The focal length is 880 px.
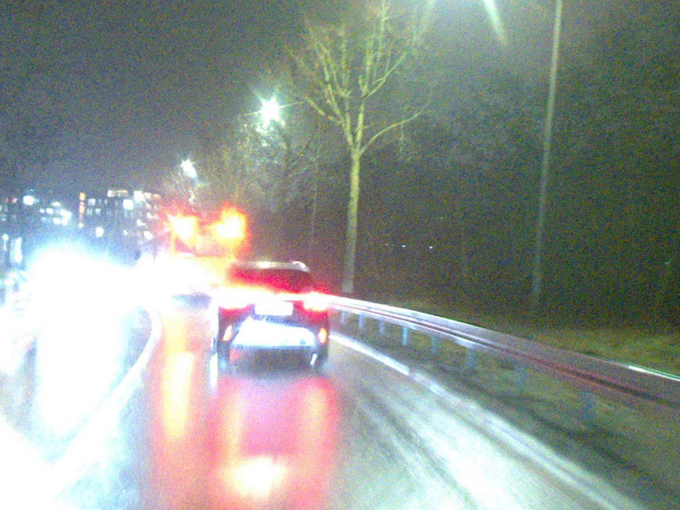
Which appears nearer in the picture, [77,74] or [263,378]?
[263,378]

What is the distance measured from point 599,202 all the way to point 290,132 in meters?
13.1

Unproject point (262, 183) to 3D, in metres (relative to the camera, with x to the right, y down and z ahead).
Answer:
(-3.24, -2.85, 36.67)

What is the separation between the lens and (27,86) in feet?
76.1

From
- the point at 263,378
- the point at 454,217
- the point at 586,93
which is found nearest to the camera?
the point at 263,378

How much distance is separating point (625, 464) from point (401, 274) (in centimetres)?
3626

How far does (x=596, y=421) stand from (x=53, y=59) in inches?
748

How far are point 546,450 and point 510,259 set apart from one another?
117 feet

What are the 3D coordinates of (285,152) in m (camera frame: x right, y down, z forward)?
(-2.34, -4.14, 37.44)

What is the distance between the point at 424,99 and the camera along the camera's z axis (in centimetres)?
2548

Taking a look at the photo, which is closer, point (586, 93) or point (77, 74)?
point (77, 74)

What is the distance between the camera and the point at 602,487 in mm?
6173

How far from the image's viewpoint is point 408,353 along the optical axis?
1451cm

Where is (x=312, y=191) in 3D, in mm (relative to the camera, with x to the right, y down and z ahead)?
(-1205, -2679, 39093)

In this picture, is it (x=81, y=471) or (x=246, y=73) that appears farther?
(x=246, y=73)

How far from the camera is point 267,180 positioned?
36.5 metres

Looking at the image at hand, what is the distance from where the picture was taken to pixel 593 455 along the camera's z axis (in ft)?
23.0

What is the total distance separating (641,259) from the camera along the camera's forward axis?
37058 mm

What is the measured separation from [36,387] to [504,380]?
5960 mm

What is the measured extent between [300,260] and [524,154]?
31.3 meters

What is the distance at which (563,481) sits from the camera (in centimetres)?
650

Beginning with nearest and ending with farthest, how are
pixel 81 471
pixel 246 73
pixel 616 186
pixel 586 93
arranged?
pixel 81 471
pixel 246 73
pixel 616 186
pixel 586 93

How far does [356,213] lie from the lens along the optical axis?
25.3 meters
